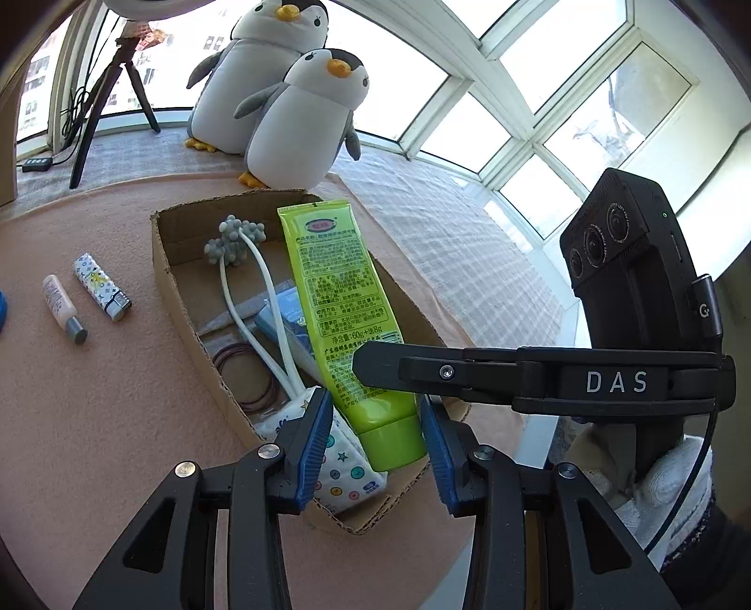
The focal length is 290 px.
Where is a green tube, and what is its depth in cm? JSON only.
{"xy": [348, 312], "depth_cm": 13.8}
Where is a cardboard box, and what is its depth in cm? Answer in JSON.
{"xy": [188, 285], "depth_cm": 21.0}
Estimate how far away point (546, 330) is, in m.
0.621
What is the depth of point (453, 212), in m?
0.699
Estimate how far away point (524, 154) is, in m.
1.150
